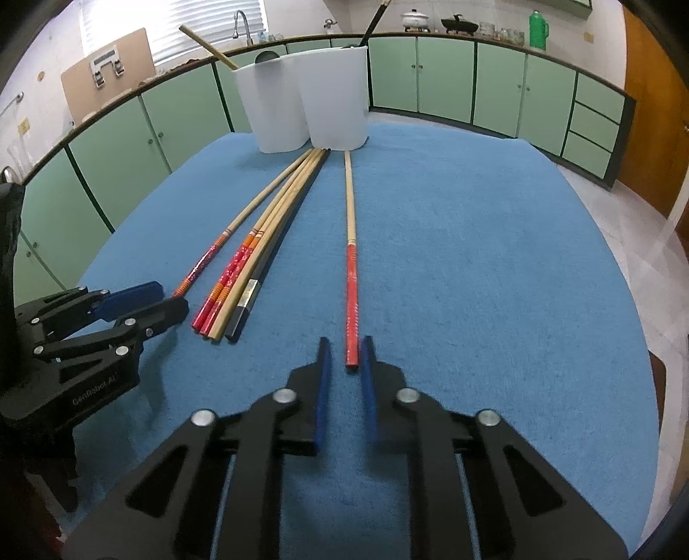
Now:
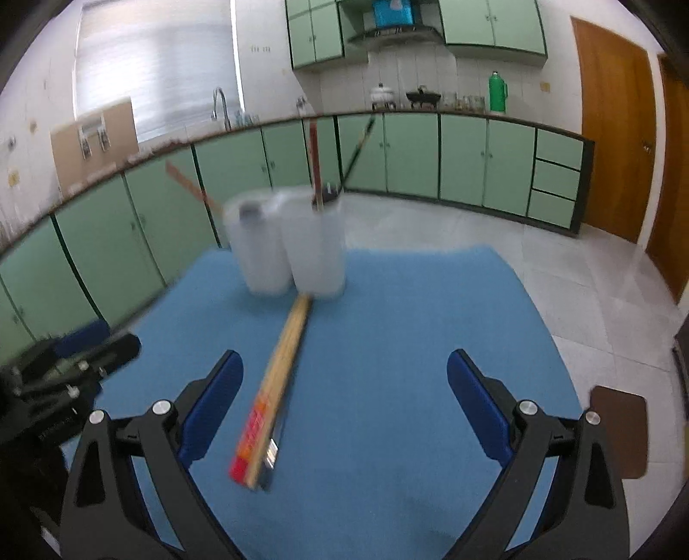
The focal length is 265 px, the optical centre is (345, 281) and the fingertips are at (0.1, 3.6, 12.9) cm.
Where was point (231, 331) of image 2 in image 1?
[238, 184]
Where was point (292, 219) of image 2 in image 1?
[308, 61]
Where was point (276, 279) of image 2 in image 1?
[290, 135]
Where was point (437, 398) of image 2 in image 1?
[465, 241]
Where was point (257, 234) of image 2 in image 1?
[272, 84]
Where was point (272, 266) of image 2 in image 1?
[286, 121]
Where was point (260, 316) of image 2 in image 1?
[270, 169]
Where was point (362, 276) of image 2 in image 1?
[386, 137]
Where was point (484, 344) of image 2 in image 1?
[519, 203]
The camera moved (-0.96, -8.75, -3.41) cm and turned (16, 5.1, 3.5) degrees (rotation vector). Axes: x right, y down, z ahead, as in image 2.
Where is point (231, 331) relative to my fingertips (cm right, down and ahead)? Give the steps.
Match in image 1: (238, 184)
Lens distortion: too large to triangulate
Estimated depth ≈ 30.1 cm
Right of the camera ≈ -14.1 cm
Down from the camera ≈ 6.2 cm
From the fingertips = (right, down, depth) − fingertips = (-14.1, 6.2, 30.1) − (0.1, 3.6, 12.9) = (-14.2, 2.6, 17.2) cm
If I closed now, would that point be between the fingertips? no
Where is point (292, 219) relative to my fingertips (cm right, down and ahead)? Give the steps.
Match in image 1: (308, 61)
Lens distortion: too large to triangulate
Estimated depth ≈ 27.4 cm
Right of the camera ≈ -5.8 cm
Down from the camera ≈ -6.7 cm
From the fingertips = (right, down, depth) − fingertips = (-5.8, -6.7, 27.4) − (0.1, 3.6, 12.9) = (-5.9, -10.3, 14.5) cm
If I closed now, would that point be between the fingertips? no
